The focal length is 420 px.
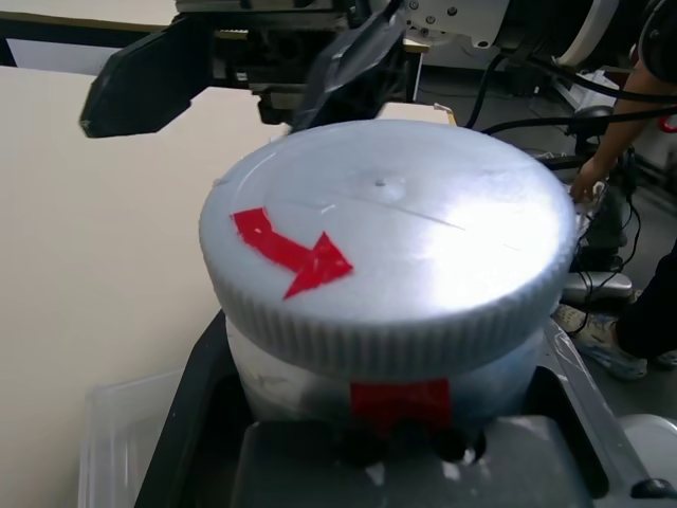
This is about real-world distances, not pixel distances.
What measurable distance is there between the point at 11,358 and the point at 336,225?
0.27m

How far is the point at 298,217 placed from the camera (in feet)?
0.23

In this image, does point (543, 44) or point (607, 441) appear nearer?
point (607, 441)

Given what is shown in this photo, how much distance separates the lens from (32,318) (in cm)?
26.7

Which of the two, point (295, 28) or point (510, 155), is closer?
point (510, 155)

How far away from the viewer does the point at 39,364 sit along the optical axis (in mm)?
241

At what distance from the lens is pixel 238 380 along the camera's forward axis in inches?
3.18

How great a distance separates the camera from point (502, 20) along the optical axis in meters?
0.22

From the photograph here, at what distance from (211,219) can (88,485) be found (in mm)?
190

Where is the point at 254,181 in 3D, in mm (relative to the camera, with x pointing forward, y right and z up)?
(77, -16, 14)

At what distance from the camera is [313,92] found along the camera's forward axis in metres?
0.13

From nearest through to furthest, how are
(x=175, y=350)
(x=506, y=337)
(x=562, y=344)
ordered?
(x=506, y=337)
(x=562, y=344)
(x=175, y=350)

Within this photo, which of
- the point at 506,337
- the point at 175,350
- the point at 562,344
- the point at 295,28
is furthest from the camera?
the point at 175,350

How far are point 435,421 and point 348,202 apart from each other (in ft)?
0.12

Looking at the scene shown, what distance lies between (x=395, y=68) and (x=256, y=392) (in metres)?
0.13

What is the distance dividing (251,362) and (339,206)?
31 millimetres

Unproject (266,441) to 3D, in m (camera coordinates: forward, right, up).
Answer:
(0.063, -0.011, -0.028)

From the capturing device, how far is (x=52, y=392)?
22.8cm

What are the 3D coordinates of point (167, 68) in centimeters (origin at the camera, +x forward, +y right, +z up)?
(16.9, -7.1, 7.7)

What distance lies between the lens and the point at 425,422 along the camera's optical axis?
0.210 feet

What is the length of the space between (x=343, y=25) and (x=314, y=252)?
15.0 centimetres

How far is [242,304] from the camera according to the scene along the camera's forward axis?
2.39 inches

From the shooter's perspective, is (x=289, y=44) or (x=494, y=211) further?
(x=289, y=44)
